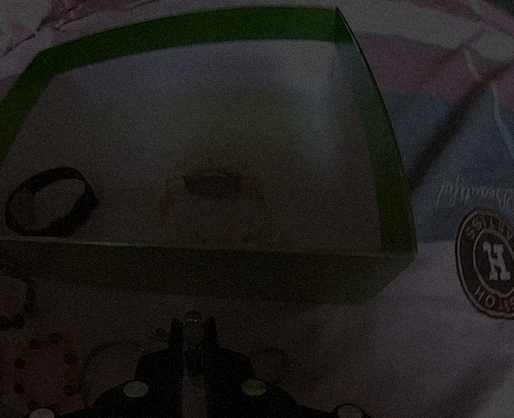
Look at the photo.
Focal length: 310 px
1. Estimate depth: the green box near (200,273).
About 0.133 metres.
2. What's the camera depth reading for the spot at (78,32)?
About 0.390 metres.
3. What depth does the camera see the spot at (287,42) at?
About 0.237 metres.
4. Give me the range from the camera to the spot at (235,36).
About 0.233 metres.
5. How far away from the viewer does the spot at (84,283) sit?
About 0.174 metres.
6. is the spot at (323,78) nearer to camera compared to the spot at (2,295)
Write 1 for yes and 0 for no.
0
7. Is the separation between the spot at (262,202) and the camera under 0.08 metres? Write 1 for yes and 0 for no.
0
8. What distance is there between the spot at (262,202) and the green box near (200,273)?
About 0.059 metres.
